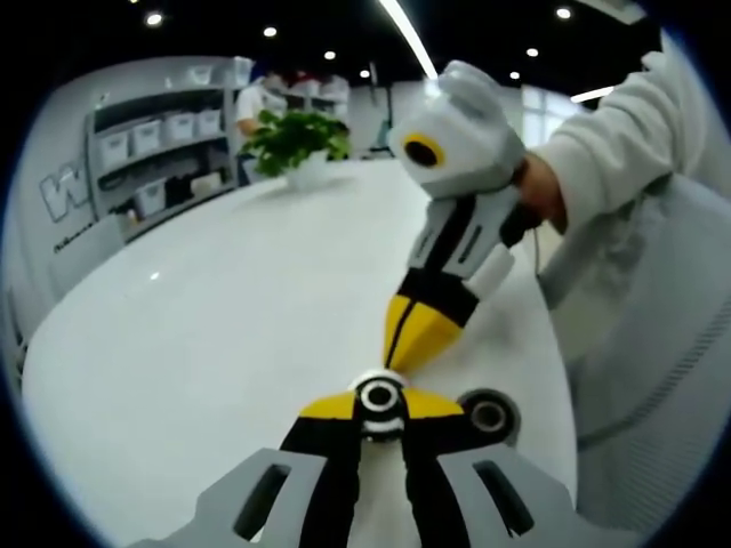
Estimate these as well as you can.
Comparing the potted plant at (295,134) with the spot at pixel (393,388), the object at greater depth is the potted plant at (295,134).
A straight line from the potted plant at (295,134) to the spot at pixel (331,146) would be 123 mm long.
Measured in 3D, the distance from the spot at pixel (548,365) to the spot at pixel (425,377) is 101 mm.
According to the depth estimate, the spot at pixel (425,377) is 154 mm from the camera.
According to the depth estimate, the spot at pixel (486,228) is 126 mm from the camera.
